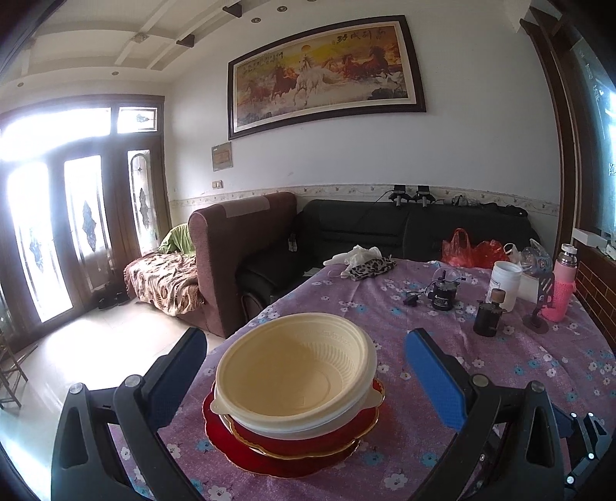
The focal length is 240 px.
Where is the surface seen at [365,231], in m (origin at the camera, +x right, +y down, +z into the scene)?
(0.411, -0.199, 1.619)

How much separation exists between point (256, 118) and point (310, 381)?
2378 mm

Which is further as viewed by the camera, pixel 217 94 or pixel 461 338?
pixel 217 94

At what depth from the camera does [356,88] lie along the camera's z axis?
4.973 ft

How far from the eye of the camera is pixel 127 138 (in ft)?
6.90

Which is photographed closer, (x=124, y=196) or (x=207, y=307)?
(x=207, y=307)

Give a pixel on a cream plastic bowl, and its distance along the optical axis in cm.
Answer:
[296, 370], 23.6 cm

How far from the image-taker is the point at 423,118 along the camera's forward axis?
1.38 meters

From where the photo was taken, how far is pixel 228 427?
0.17 metres

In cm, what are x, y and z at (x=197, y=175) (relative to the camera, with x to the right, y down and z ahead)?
(-135.3, -104.7, 259.1)

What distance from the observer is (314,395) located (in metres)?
0.20

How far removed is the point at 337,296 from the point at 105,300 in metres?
2.90

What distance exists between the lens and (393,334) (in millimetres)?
420

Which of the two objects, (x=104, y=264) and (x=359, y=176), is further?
(x=104, y=264)

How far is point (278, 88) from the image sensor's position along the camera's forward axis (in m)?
1.79

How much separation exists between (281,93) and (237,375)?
7.555ft

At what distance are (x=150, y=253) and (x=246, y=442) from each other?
3008mm

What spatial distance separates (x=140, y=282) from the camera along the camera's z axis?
6.242ft

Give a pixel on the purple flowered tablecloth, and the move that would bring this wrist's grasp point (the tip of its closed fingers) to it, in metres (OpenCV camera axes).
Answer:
(422, 308), offset (0.272, 0.078, 0.368)
